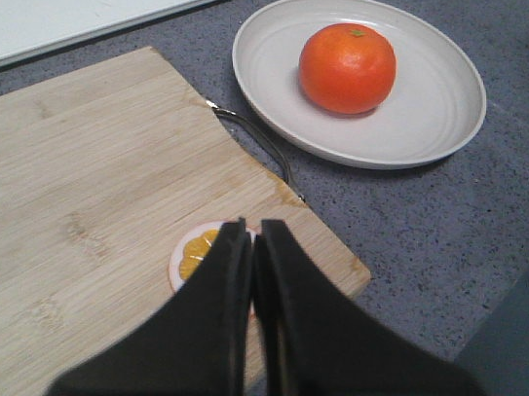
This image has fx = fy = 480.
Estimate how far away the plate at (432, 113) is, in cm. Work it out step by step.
Actual size ≈ 19.5 cm
Opposite edges: (232, 51), (484, 113)
Size in the image = √((484 - 232)² + (113 - 51)²) = 260 px
Depth = focal length · actual size / size in the image = 480 · 19.5 / 260 = 36.0 cm
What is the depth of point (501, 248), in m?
0.309
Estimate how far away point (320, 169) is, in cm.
33.7
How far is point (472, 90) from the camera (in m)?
0.386
